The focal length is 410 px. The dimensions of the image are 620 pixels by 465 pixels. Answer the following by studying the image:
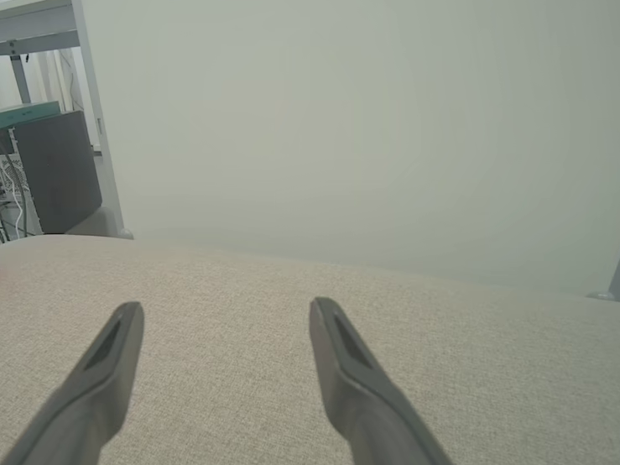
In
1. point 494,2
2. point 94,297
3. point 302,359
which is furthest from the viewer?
point 494,2

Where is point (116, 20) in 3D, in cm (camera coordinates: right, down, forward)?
(-38.0, -42.0, 79.7)

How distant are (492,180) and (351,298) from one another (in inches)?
16.39

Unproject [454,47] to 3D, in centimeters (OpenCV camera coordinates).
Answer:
(20.1, -26.4, 68.0)

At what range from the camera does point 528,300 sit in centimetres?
43.5

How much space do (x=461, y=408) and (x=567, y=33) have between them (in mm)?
570

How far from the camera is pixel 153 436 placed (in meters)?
0.243

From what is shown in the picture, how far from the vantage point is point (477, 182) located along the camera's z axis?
73.5cm

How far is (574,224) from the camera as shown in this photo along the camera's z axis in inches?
28.28

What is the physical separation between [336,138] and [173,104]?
33.5 centimetres

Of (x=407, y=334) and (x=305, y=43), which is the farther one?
(x=305, y=43)

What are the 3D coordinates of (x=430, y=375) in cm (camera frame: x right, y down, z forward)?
(8.5, 10.3, 31.1)

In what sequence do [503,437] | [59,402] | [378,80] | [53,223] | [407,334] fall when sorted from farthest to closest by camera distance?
1. [53,223]
2. [378,80]
3. [407,334]
4. [503,437]
5. [59,402]

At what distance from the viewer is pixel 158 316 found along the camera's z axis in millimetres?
367

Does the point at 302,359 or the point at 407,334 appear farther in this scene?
the point at 407,334

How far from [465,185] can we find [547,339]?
0.409 meters

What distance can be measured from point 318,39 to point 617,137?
448mm

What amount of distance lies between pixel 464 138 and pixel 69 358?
643 mm

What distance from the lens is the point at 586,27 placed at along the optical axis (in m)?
0.635

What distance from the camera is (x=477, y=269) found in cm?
78.0

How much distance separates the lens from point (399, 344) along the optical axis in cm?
34.5

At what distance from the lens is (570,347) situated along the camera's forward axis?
1.173 ft

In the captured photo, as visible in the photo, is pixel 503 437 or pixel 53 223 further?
pixel 53 223
